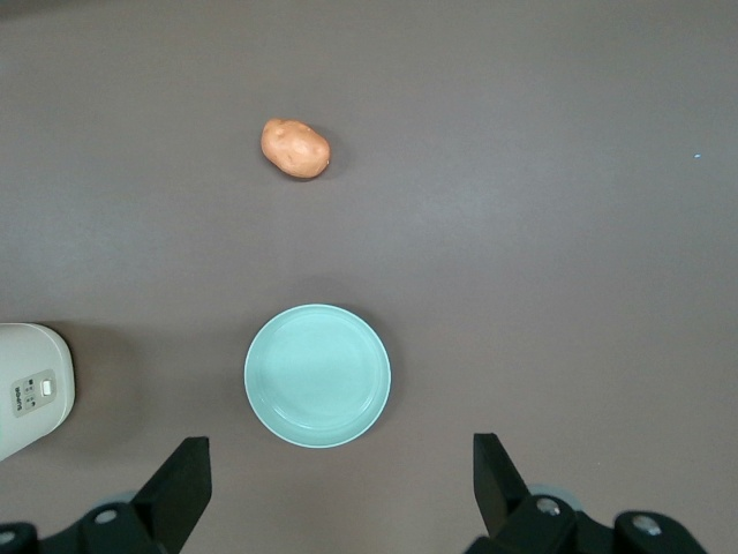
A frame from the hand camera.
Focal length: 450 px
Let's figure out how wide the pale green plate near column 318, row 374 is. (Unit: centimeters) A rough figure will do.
I'd put it at 20 cm.
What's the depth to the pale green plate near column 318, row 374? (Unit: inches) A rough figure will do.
25 in or so.
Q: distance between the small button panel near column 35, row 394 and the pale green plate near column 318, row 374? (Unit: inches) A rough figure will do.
approx 14 in
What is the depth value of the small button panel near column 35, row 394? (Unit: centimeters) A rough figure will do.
About 54 cm from the camera.
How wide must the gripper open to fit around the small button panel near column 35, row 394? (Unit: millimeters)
I'd estimate 56 mm.
